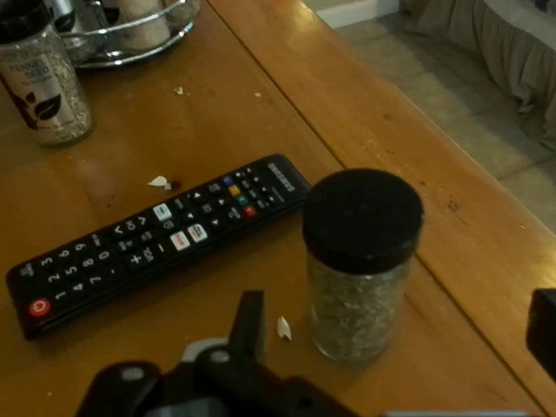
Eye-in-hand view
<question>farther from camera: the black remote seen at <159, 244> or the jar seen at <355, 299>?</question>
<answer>the black remote</answer>
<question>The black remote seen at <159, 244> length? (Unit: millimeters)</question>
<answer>approximately 163 millimeters</answer>
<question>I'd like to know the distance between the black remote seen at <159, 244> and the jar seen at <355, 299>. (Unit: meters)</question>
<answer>approximately 0.118 meters</answer>
